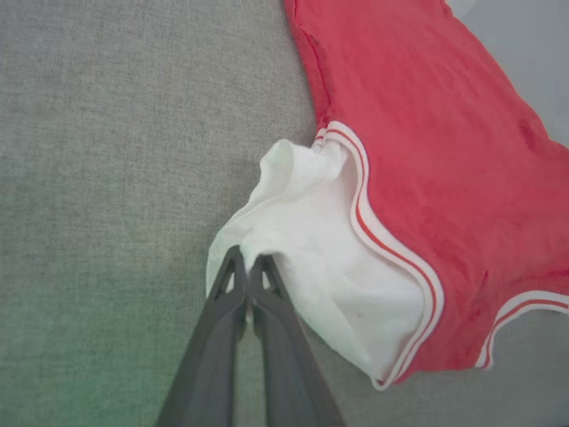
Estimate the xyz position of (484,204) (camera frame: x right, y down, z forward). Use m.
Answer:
(0.137, -0.006, 0.213)

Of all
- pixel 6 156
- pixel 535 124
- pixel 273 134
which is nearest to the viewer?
pixel 6 156

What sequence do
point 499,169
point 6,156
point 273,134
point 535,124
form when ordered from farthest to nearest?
point 535,124 > point 499,169 > point 273,134 > point 6,156

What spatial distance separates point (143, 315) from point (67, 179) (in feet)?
0.203

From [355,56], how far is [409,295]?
0.523 ft

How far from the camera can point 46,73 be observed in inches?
4.42

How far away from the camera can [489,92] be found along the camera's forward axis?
0.945 feet

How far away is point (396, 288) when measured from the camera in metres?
0.133

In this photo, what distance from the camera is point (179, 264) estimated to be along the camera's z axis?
4.70 inches

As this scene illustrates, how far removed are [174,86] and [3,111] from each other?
2.84 inches

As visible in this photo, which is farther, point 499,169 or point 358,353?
point 499,169

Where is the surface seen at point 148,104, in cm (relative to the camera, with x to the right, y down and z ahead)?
(-6.3, -5.1, 12.9)

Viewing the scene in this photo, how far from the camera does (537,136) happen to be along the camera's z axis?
300 millimetres

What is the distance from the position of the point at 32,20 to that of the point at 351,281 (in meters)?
0.187

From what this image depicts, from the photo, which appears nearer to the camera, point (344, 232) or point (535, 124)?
point (344, 232)

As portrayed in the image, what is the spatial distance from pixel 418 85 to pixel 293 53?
0.351ft

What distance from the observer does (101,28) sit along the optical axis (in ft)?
0.428

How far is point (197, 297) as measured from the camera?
120 mm

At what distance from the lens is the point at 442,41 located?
27.7 centimetres

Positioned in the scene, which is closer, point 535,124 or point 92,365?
point 92,365

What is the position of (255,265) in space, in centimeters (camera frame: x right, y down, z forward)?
(-0.8, 1.5, 8.4)

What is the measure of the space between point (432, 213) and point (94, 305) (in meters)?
0.180

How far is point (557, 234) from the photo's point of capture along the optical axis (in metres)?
0.234
